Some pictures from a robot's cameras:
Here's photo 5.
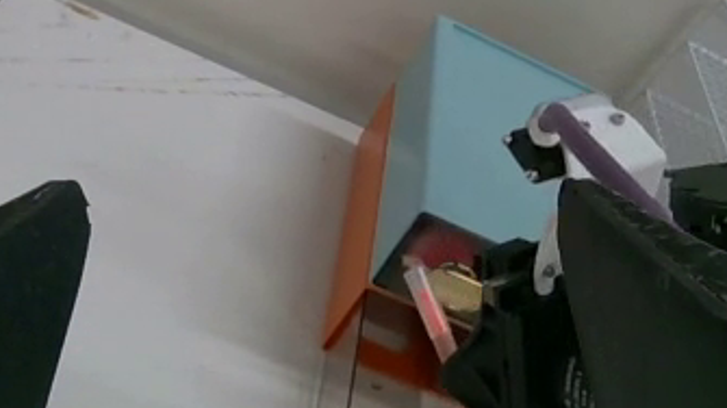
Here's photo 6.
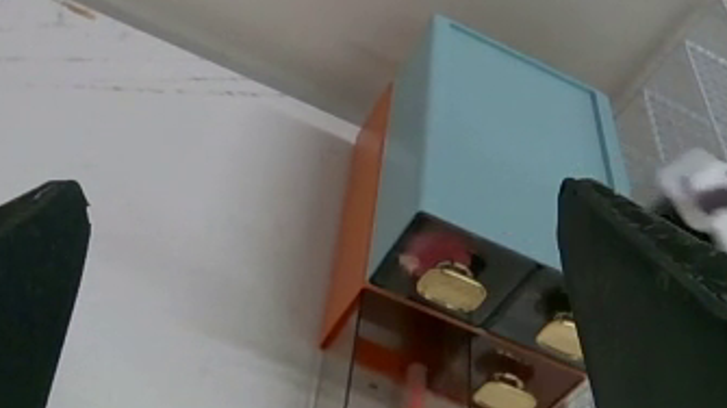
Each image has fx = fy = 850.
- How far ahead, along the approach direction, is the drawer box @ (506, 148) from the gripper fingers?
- Approx. 25.2 cm
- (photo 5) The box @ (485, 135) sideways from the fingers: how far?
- 9.7 cm right
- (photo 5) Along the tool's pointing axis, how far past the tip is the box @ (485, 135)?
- Approx. 25.9 cm
